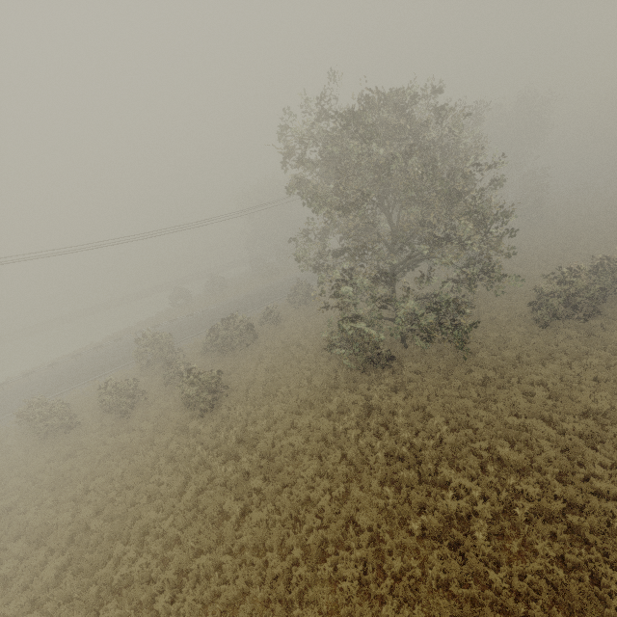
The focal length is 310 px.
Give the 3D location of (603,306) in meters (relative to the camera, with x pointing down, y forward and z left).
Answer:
(-0.15, 19.52, -18.63)

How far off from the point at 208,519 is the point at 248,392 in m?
8.55

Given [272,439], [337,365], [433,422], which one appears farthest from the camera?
[337,365]

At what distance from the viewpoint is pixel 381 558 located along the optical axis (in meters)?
9.52

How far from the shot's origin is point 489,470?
10930 mm

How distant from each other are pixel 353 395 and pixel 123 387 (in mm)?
14773

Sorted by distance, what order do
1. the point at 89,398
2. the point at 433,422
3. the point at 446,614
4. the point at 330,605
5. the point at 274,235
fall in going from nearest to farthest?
the point at 446,614 < the point at 330,605 < the point at 433,422 < the point at 89,398 < the point at 274,235

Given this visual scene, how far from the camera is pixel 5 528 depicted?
13.2 meters

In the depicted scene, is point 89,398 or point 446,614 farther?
point 89,398

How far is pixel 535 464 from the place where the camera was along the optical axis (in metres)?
11.0

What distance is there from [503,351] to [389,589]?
45.2 ft

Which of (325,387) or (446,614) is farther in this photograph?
(325,387)

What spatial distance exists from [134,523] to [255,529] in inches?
223

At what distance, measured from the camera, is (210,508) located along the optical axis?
39.0ft

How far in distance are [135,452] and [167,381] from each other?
20.3ft

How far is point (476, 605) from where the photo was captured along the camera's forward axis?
26.1ft

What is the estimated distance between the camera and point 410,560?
930 centimetres

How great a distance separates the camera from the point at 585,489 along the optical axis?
9.66 m

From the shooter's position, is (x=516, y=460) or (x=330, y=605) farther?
(x=516, y=460)
